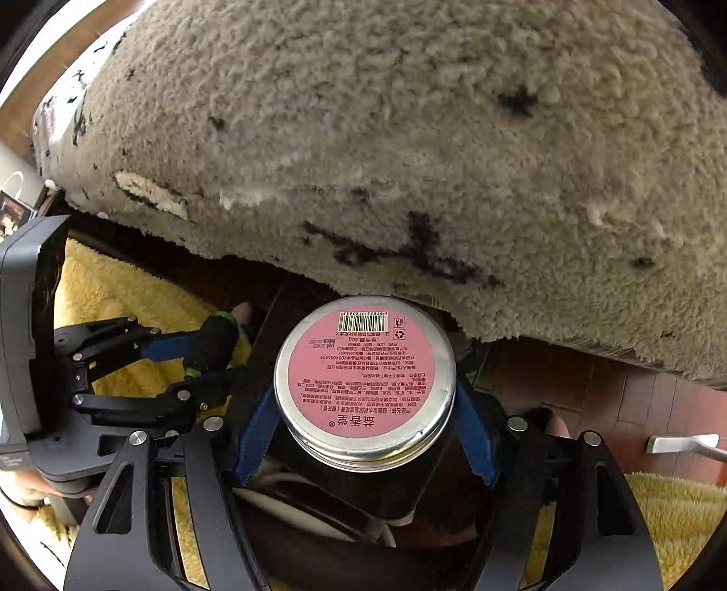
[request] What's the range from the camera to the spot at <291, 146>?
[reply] 8.2 centimetres
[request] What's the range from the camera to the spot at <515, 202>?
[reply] 6.8 centimetres
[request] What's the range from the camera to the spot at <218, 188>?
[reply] 12.1 centimetres
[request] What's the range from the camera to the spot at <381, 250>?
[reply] 13.0 centimetres
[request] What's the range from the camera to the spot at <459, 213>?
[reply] 8.3 centimetres
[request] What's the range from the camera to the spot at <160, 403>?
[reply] 9.9 centimetres
